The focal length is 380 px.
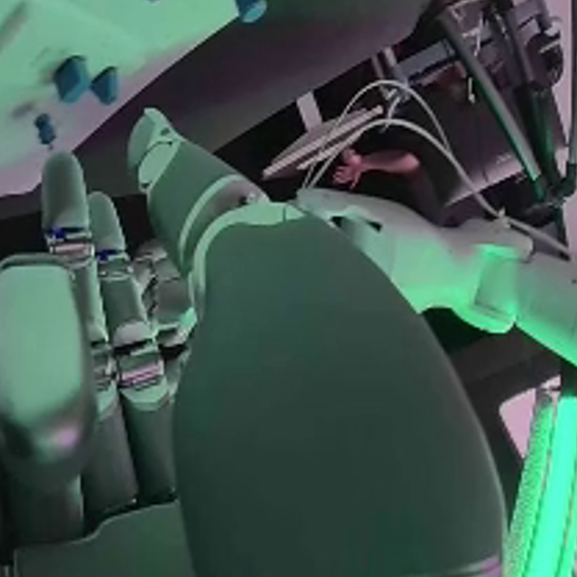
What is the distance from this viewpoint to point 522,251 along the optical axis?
17.11 inches

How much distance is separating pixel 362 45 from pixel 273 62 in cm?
19.8

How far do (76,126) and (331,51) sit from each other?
0.379 m

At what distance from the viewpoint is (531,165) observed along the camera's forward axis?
62.6cm

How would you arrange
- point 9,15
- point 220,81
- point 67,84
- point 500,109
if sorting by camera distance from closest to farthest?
point 9,15, point 67,84, point 220,81, point 500,109

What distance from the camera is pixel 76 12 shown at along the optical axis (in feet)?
0.540

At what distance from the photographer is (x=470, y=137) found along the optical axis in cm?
138.5

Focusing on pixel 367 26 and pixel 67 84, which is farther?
pixel 367 26

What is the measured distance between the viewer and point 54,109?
9.46 inches

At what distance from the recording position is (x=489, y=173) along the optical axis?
1.388 m

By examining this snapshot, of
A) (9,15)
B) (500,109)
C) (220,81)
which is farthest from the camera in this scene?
(500,109)

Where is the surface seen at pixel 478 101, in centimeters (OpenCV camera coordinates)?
(77.1, -57.2, 134.9)

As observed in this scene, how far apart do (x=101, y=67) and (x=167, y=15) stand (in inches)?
2.30

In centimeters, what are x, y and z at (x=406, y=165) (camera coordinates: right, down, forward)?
(52.5, -42.3, 159.9)

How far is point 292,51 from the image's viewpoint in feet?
1.439

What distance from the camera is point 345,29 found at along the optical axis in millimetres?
455

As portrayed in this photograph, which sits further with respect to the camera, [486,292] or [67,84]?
[486,292]

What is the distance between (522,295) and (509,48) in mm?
501

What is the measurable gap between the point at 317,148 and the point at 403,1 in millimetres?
1352

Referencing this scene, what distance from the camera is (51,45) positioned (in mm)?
175

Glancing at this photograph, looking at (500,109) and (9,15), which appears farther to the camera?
(500,109)

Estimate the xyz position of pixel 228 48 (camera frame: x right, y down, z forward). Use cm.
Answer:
(-5.3, -19.1, 34.1)

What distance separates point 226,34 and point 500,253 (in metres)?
0.372
